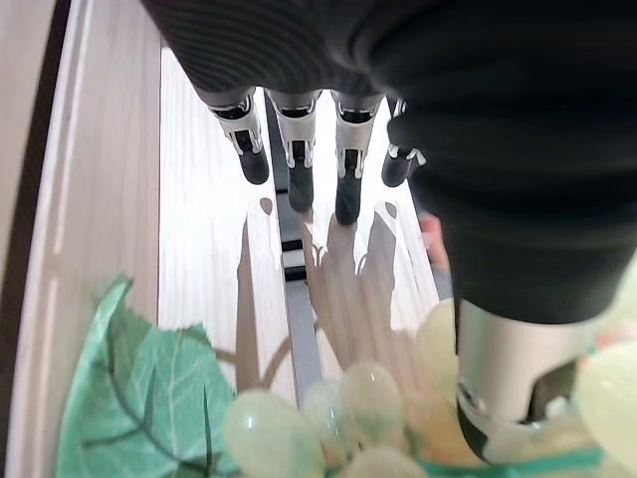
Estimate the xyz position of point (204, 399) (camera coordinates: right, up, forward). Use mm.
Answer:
(-46, -53, 117)

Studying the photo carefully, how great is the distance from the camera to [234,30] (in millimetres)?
61

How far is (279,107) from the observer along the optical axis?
11.6 centimetres

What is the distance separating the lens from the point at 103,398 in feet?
0.33

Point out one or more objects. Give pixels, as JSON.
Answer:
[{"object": "green leaf", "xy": [139, 393]}]

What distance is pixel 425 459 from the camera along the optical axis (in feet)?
0.37

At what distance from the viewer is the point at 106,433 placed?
9.8 centimetres

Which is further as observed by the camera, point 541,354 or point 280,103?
point 280,103

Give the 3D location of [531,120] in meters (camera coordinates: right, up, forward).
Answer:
(0.029, 0.019, 0.043)

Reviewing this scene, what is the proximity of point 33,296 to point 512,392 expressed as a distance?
11.4 cm

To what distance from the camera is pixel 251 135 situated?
0.446 feet

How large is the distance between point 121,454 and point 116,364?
1.10 inches

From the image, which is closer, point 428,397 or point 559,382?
point 559,382

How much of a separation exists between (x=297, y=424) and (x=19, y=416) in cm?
8.2

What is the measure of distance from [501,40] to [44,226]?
8.4cm

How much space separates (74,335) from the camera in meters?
0.09

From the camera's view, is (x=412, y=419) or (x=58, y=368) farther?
(x=412, y=419)

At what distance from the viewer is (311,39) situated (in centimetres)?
6.1
